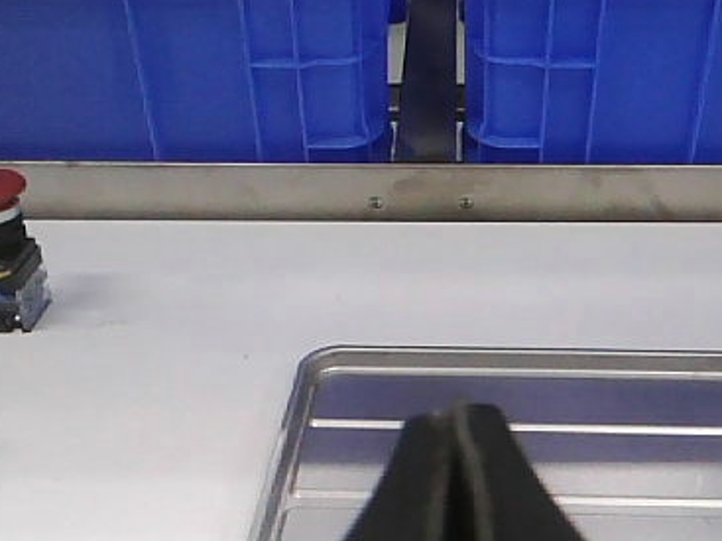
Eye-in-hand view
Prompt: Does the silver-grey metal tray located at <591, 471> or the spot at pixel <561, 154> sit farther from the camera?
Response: the spot at pixel <561, 154>

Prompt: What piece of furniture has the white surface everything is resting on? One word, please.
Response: Table

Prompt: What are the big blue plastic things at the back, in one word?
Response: Bins

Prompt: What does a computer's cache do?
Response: It keeps frequently used data close at hand so it can be fetched more quickly.

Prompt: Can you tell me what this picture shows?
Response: A dark gripper reaches over a shallow grey metal tray on a white table, with blue plastic bins behind it and a red-topped device at the left.

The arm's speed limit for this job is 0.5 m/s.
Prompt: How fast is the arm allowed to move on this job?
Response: 0.5 m/s

